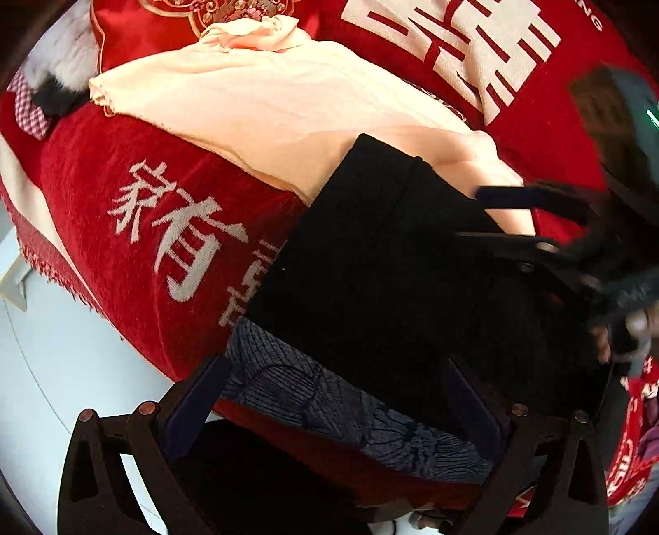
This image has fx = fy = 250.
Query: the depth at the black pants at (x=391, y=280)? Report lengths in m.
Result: 0.130 meters
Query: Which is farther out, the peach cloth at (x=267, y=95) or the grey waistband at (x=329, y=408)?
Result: the peach cloth
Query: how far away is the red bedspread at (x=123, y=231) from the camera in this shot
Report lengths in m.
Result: 0.133 meters
